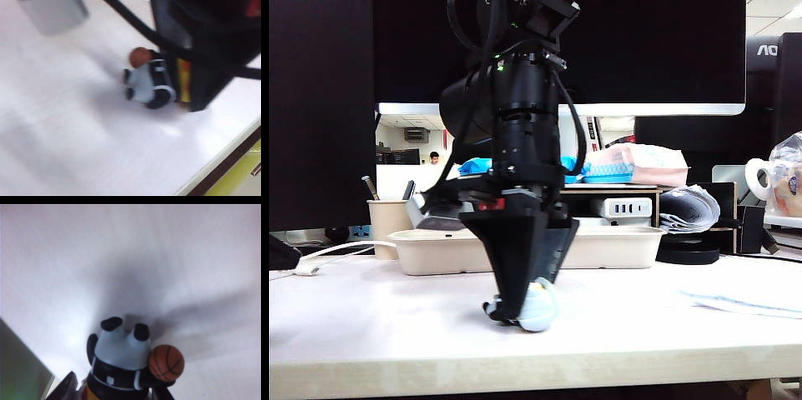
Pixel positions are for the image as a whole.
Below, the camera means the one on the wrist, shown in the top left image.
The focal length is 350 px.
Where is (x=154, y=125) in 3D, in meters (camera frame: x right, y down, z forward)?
(0.015, 0.018, 0.226)

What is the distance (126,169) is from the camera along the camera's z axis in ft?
0.655

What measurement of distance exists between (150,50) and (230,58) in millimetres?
67

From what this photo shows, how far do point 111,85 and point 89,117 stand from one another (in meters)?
0.033

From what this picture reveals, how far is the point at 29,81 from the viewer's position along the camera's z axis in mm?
235

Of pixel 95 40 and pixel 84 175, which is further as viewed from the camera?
pixel 95 40

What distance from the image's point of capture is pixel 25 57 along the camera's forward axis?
0.822ft

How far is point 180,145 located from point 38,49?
12.5 cm

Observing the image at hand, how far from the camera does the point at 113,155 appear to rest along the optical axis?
0.671 ft

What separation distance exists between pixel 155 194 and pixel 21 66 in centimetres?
12.8

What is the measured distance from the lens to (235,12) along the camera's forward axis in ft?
0.481

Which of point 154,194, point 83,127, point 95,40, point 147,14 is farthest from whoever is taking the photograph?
point 147,14

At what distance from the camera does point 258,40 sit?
17.9 centimetres

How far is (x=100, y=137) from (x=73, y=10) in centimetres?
7.8

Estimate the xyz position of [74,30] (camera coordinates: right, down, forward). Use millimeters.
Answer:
(-45, -54, 282)

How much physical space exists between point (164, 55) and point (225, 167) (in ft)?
0.276

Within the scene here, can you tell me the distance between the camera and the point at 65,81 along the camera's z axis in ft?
0.789

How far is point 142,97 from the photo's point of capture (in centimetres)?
22.8

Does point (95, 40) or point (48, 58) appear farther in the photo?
point (95, 40)

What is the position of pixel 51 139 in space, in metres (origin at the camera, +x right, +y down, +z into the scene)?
(-0.047, 0.025, 0.205)

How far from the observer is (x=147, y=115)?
231 mm

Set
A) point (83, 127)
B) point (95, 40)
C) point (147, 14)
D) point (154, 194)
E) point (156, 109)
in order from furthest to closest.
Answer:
point (147, 14) > point (95, 40) > point (156, 109) > point (83, 127) > point (154, 194)

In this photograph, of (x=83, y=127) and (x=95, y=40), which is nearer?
(x=83, y=127)
